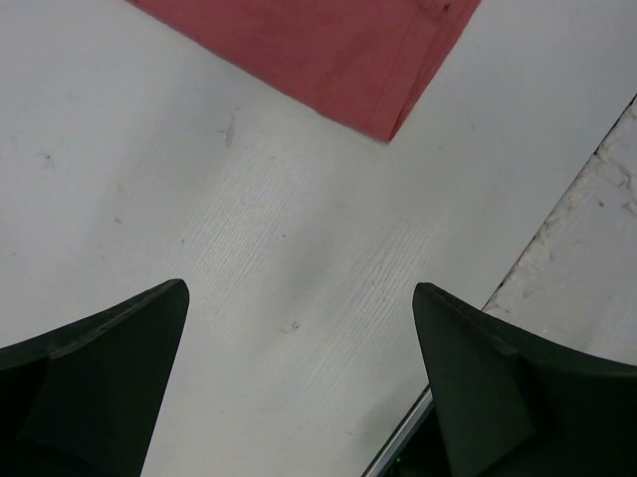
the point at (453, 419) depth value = 11 cm
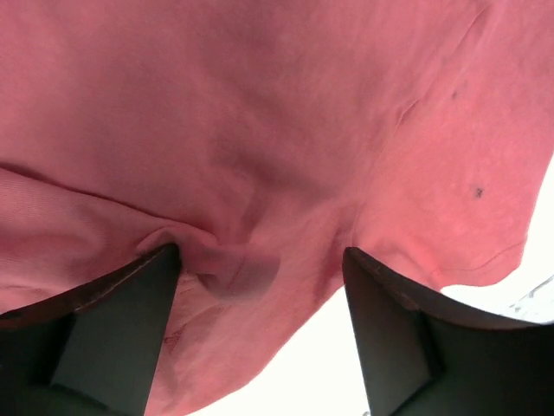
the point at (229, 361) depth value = 20 cm
